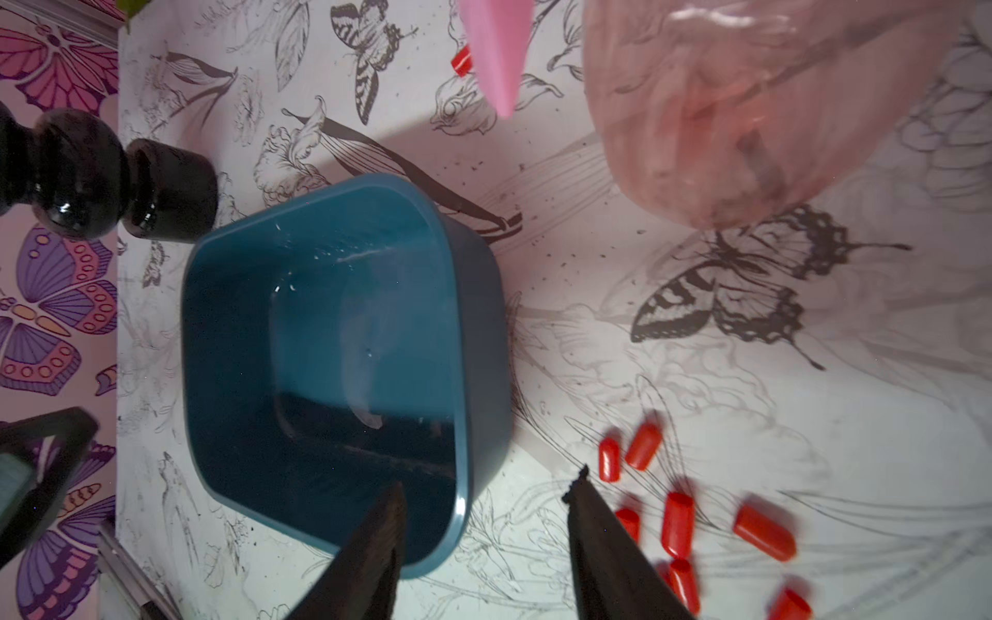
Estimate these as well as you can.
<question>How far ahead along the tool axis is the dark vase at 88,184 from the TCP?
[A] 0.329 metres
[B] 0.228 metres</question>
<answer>[B] 0.228 metres</answer>
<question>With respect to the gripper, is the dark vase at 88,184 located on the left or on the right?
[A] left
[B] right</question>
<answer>[A] left</answer>
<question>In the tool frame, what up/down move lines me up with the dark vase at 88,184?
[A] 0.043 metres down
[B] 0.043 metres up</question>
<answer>[B] 0.043 metres up</answer>
